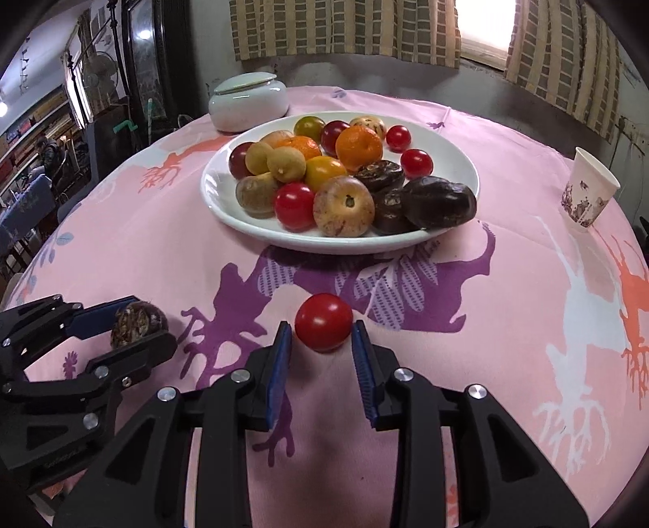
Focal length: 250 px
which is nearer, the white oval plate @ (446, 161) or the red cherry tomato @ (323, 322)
red cherry tomato

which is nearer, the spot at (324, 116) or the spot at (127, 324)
spot at (127, 324)

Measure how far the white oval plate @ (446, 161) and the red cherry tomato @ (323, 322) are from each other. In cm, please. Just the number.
20.9

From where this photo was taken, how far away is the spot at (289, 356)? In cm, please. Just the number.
11.4

